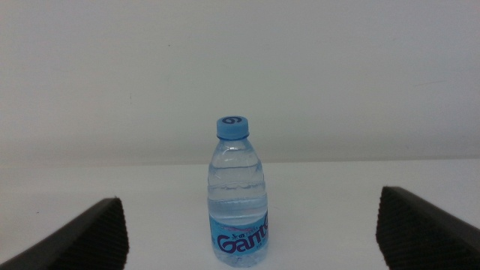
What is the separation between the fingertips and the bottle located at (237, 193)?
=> About 21.8cm
